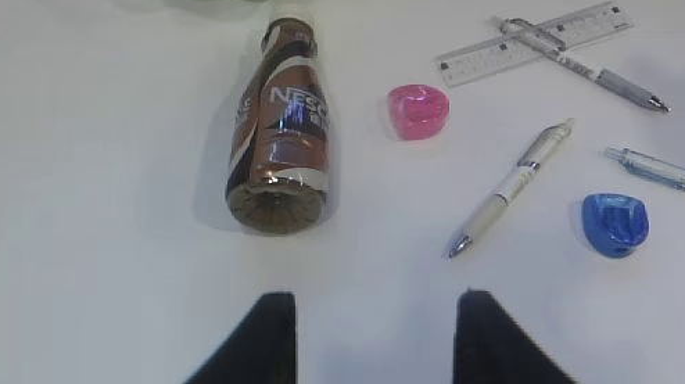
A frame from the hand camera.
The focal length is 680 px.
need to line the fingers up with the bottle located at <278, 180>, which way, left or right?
left

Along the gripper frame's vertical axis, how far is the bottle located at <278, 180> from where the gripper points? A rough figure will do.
7 cm down

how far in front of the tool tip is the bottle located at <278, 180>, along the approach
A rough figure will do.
24 cm

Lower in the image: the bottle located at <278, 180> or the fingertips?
the fingertips

